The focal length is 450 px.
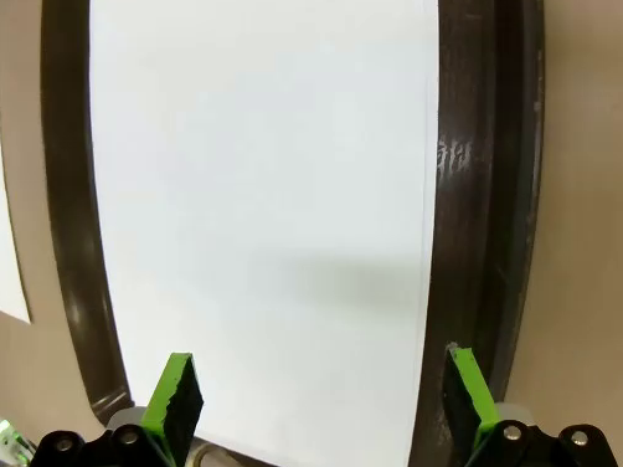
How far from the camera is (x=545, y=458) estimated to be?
8.2 centimetres

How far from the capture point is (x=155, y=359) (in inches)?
11.52

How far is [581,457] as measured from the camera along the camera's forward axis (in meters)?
0.074

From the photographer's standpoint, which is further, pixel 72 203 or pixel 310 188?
pixel 72 203

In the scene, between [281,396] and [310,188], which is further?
[281,396]

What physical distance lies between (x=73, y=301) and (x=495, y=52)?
11.96 inches

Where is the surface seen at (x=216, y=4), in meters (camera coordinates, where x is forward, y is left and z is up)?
(0.207, 0.049, 0.118)

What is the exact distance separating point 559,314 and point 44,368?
1.485 ft

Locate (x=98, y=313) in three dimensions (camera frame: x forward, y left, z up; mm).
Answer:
(301, 157, -59)

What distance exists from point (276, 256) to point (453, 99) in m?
0.116

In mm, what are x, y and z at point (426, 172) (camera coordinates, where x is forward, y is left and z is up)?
(186, -49, 26)

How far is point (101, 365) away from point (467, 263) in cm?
27.5

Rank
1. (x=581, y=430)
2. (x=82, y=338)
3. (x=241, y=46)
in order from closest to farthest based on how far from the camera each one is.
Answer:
(x=581, y=430) → (x=241, y=46) → (x=82, y=338)

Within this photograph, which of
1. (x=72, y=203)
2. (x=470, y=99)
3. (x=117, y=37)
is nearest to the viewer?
(x=470, y=99)

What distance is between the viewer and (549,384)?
0.630ft

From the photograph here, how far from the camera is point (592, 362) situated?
180 millimetres

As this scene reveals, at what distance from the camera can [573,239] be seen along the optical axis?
17.2 centimetres

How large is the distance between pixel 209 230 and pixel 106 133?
9.7 centimetres

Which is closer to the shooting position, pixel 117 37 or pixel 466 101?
pixel 466 101

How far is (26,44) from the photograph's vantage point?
0.939 ft

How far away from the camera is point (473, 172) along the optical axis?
0.178 m

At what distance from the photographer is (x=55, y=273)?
0.332 m

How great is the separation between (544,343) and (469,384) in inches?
4.15
